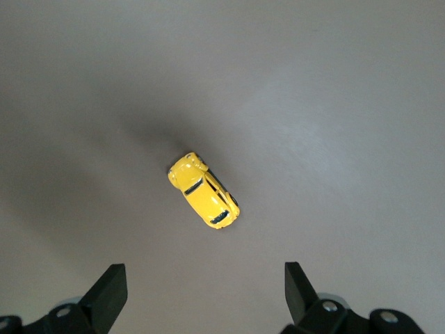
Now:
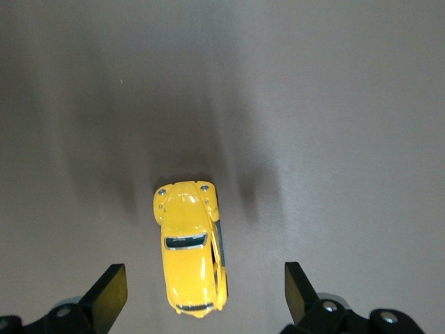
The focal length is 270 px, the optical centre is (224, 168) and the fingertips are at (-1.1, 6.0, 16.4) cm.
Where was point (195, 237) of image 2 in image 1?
[197, 182]
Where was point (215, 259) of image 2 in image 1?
[215, 188]
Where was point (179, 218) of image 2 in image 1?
[185, 178]
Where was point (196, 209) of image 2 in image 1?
[191, 169]
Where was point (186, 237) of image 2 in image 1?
[193, 185]
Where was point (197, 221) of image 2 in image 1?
[194, 174]
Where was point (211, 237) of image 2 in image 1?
[205, 177]
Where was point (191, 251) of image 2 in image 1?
[198, 189]
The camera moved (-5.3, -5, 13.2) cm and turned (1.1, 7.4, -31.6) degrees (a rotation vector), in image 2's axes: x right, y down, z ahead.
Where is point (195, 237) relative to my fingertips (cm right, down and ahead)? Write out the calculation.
Same point in image 1: (197, 182)
Lens distortion: small
Without the rotation = (197, 182) rotated by (-1.1, -7.4, 31.6) degrees = (158, 161)
Disparity in y = 161 − 237 = -76 px
Pixels from centre = 161 − 168 = -7 px
Depth = (focal length × move down − pixels from centre × move ahead) / disparity = (270 × (-5) − (-7) × 13.2) / (-76) = (-1350 − (-92.4)) / (-76) = -1257.6 / (-76) = 16.5 cm
Right of the camera = (x − centre x) × depth / focal length = (195 − 224) × 16.5 / 270 = -1.8 cm
Down from the camera = (y − centre y) × depth / focal length = (237 − 168) × 16.5 / 270 = 4.2 cm
From the fingertips = (right, down, depth) − fingertips = (-1.8, 4.2, 16.5) − (-1.1, 6.0, 16.4) = (-0.7, -1.8, 0.1) cm
Between the fingers? maybe
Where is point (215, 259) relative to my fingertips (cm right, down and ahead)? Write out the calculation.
Same point in image 1: (215, 188)
Lens distortion: small
Without the rotation = (215, 188) rotated by (-1.1, -7.4, 31.6) degrees = (171, 176)
Disparity in y = 176 − 259 = -83 px
Pixels from centre = 176 − 168 = 8 px
Depth = (focal length × move down − pixels from centre × move ahead) / disparity = (270 × (-5) − 8 × 13.2) / (-83) = (-1350 − 105.6) / (-83) = -1455.6 / (-83) = 17.5 cm
Right of the camera = (x − centre x) × depth / focal length = (215 − 224) × 17.5 / 270 = -0.6 cm
Down from the camera = (y − centre y) × depth / focal length = (259 − 168) × 17.5 / 270 = 5.9 cm
From the fingertips = (right, down, depth) − fingertips = (-0.6, 5.9, 17.5) − (-1.1, 6.0, 16.4) = (0.5, -0.1, 1.1) cm
Between the fingers? maybe
